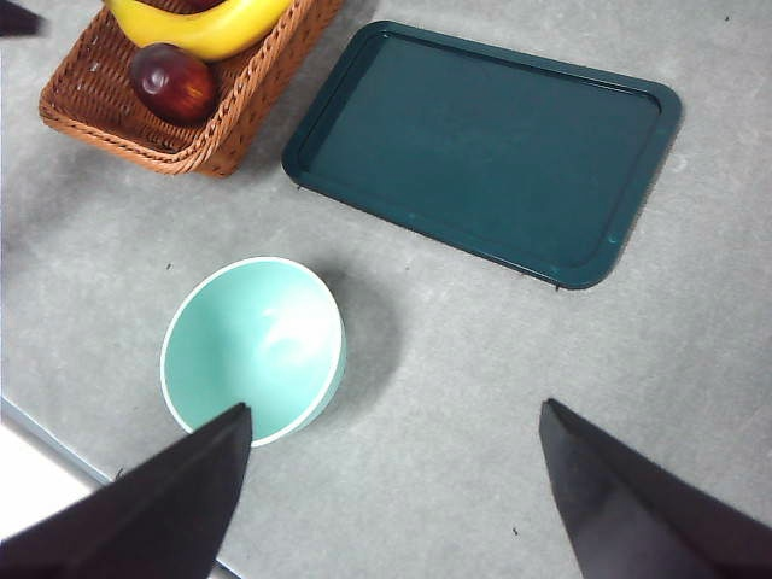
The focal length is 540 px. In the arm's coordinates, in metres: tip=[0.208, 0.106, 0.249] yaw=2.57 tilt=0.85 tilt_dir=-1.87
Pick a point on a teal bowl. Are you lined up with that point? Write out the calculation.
Teal bowl: pixel (253, 349)
Where the gripper would land if lowered straight down: (504, 495)
Gap right in the image ≈ -0.167 m
Gap up in the image ≈ 0.099 m
Image right, in the arm's axes = (cos(yaw), sin(yaw)) = (cos(2.57), sin(2.57)) = (-0.841, 0.541)
Image up, in the arm's axes = (-sin(yaw), cos(yaw)) = (-0.541, -0.841)
Move = gap right · image right + gap up · image up = -0.167 · (-0.841, 0.541) + 0.099 · (-0.541, -0.841) = (0.087, -0.174) m
Goal = tip + move = (0.208, 0.106) + (0.087, -0.174) = (0.295, -0.068) m
Distance to move = √(0.087² + (-0.174)²) = 0.195 m
Lined up (within 0.02 m)? 0.195 ≥ 0.02, so no
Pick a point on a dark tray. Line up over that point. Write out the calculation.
Dark tray: pixel (484, 151)
Where the gripper would land if lowered straight down: (504, 495)
Gap right in the image ≈ 0.006 m (measured in the arm's xy plane; from this camera angle, the point appears left of the landing spot)
Gap up in the image ≈ 0.237 m
Image right, in the arm's axes = (cos(yaw), sin(yaw)) = (cos(2.57), sin(2.57)) = (-0.841, 0.541)
Image up, in the arm's axes = (-sin(yaw), cos(yaw)) = (-0.541, -0.841)
Move = gap right · image right + gap up · image up = 0.006 · (-0.841, 0.541) + 0.237 · (-0.541, -0.841) = (-0.133, -0.196) m
Goal = tip + move = (0.208, 0.106) + (-0.133, -0.196) = (0.075, -0.090) m
Distance to move = √((-0.133)² + (-0.196)²) = 0.237 m
Lined up before moving (within 0.02 m)? 0.237 ≥ 0.02, so no
